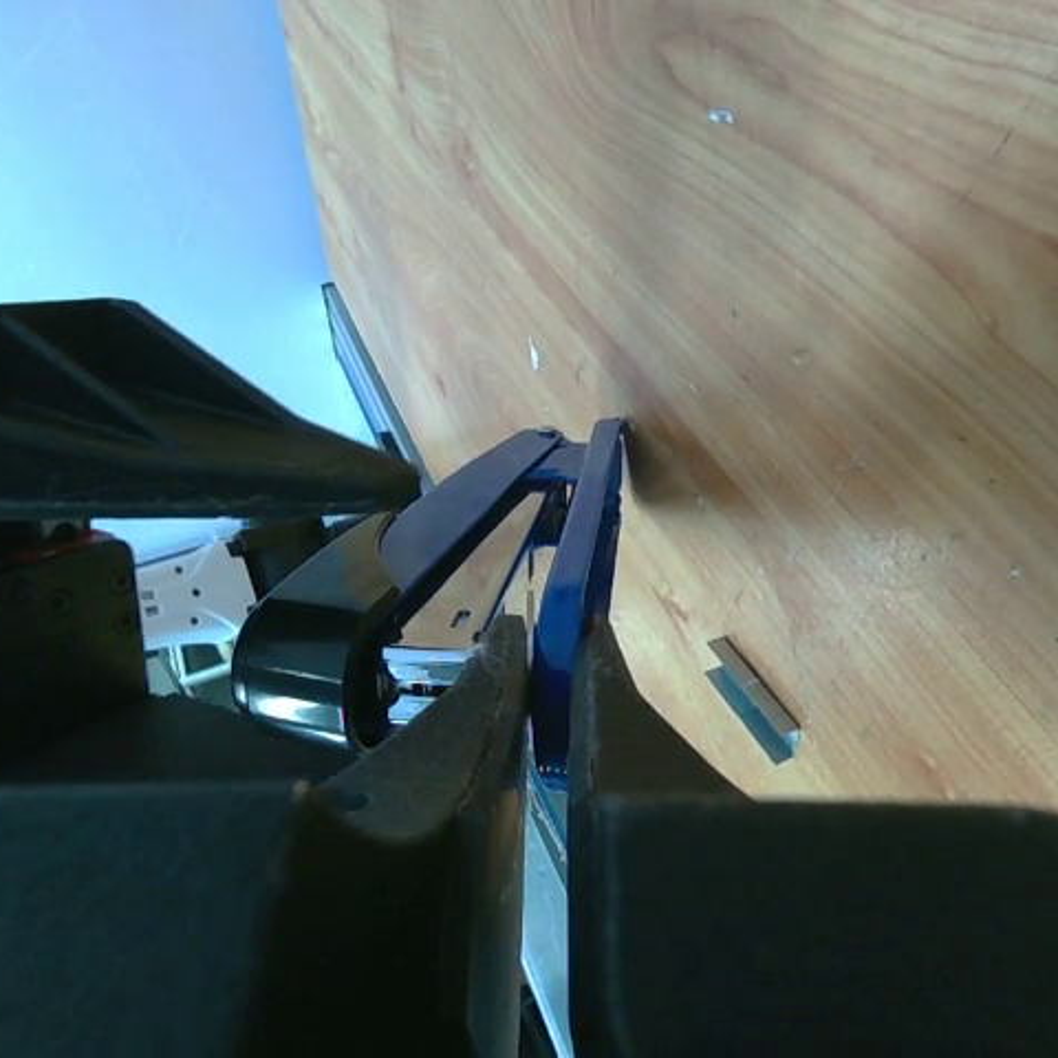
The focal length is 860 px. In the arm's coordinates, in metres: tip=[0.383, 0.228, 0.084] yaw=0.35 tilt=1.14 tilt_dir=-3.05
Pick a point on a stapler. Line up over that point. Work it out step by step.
Stapler: pixel (589, 563)
Where the gripper would land: (558, 636)
Offset right in the picture ≈ -0.008 m (measured in the arm's xy plane; from this camera angle, the point appears right of the landing spot)
Offset up in the picture ≈ 0.008 m
Picture right, in the arm's axes = (cos(yaw), sin(yaw)) = (cos(0.35), sin(0.35)) = (0.939, 0.343)
Picture up, in the arm's axes = (-sin(yaw), cos(yaw)) = (-0.343, 0.939)
Move = offset right * picture right + offset up * picture up = -0.008 * (0.939, 0.343) + 0.008 * (-0.343, 0.939) = (-0.010, 0.005) m
Goal = tip + move = (0.383, 0.228) + (-0.010, 0.005) = (0.373, 0.233) m
Distance to move = sqrt((-0.010)^2 + 0.005^2) = 0.011 m
Lined up before moving (within 0.02 m)? 0.011 < 0.02, so yes
